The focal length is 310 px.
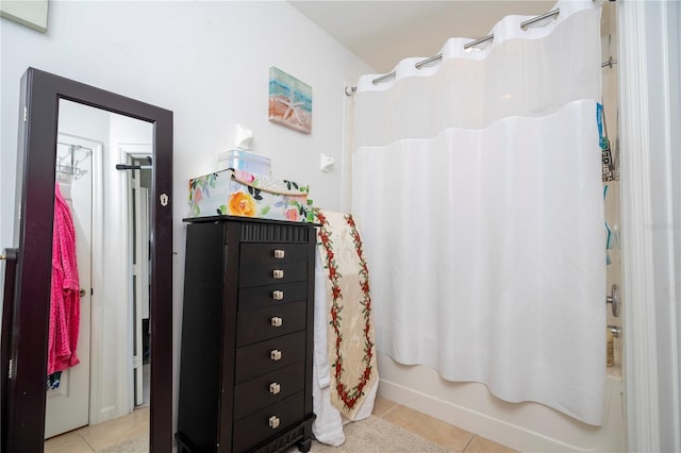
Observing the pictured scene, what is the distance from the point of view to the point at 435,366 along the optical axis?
1.80 meters

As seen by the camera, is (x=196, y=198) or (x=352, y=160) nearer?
(x=196, y=198)

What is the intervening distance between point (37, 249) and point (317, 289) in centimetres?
110

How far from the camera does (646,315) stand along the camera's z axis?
535 mm

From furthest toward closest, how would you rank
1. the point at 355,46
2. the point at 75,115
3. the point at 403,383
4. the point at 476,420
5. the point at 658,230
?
the point at 355,46
the point at 403,383
the point at 476,420
the point at 75,115
the point at 658,230

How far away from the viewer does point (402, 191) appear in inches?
77.1

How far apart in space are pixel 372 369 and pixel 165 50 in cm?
198

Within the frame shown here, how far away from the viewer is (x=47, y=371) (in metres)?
0.95

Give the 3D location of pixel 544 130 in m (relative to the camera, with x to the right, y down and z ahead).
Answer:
(0.97, -0.46, 1.47)

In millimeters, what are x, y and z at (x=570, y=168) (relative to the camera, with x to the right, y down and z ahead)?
(1045, -263, 1402)

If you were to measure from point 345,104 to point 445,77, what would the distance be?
0.80m

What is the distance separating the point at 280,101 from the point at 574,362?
197cm

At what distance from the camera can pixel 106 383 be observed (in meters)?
1.07

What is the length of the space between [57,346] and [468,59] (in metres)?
2.21

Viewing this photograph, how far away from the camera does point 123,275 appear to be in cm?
113

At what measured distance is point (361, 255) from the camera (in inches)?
77.1

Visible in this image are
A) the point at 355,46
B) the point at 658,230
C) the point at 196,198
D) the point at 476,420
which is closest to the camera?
the point at 658,230

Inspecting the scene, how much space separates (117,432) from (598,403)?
1.90 metres

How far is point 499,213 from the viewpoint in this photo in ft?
5.23

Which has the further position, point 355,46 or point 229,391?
point 355,46

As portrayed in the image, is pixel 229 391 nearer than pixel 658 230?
No

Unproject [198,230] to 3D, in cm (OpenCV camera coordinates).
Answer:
(-61, 2, 133)

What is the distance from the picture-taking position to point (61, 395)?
0.98m
